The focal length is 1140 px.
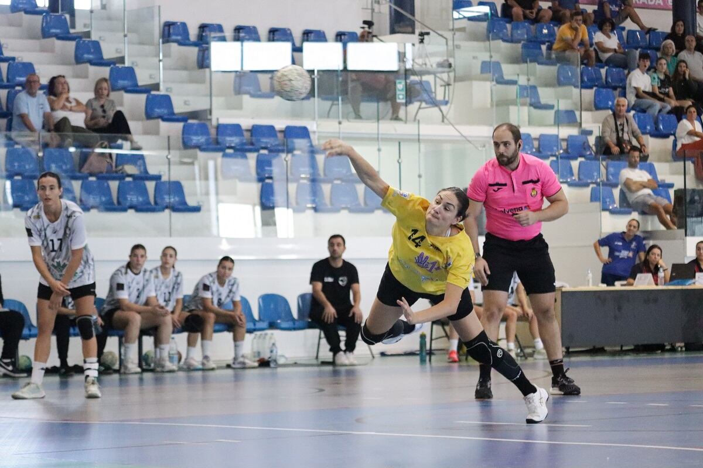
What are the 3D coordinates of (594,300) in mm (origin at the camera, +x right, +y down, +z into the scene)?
(3387, 925, 15797)

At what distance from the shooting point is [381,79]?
1927 centimetres

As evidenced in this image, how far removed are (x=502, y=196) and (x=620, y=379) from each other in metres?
3.09

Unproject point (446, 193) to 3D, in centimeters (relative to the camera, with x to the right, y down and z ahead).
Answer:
(58, -25, 692)

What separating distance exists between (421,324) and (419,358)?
9499mm

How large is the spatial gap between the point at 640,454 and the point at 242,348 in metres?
10.2

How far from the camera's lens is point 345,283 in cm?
1564

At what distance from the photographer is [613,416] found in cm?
715

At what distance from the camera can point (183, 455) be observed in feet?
18.2

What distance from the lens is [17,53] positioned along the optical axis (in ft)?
66.8

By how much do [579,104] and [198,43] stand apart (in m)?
7.57

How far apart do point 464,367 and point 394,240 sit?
6.75 metres

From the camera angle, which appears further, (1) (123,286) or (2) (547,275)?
(1) (123,286)

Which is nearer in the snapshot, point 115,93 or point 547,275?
point 547,275

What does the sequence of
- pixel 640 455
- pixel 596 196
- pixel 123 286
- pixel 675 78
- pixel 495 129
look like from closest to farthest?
pixel 640 455
pixel 495 129
pixel 123 286
pixel 596 196
pixel 675 78

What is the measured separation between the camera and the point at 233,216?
1614cm

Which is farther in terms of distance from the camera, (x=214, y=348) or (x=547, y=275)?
(x=214, y=348)

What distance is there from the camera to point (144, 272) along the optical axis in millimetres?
14328

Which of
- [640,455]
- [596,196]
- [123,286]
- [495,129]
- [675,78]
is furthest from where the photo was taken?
[675,78]

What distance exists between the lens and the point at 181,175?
1565 centimetres

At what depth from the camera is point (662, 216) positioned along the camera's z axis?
19.2 metres

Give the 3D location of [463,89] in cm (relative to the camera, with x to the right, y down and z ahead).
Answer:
(208, -271, 2120)

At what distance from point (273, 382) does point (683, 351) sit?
746 centimetres
